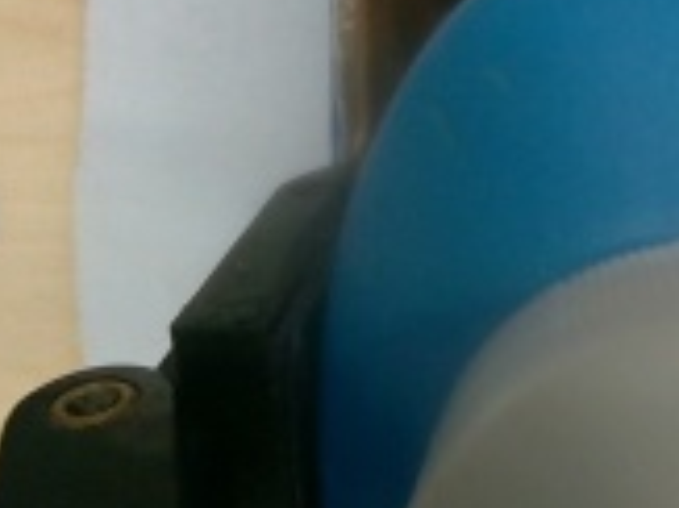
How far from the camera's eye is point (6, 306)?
0.415 metres

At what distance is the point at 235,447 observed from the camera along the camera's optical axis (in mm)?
89

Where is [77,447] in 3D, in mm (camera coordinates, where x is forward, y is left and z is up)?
(81, 20, -15)

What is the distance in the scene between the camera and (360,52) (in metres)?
0.172

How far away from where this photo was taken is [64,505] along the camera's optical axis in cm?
7.5

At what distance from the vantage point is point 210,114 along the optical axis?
36.1 cm

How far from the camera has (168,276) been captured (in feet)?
1.257

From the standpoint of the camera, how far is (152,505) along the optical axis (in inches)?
2.88

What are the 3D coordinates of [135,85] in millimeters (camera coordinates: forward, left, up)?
(365, 76, 65)

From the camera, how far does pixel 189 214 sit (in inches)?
14.72

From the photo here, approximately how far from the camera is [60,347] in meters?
0.414

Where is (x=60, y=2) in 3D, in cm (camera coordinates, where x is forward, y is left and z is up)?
(37.3, 10.6, 9.9)
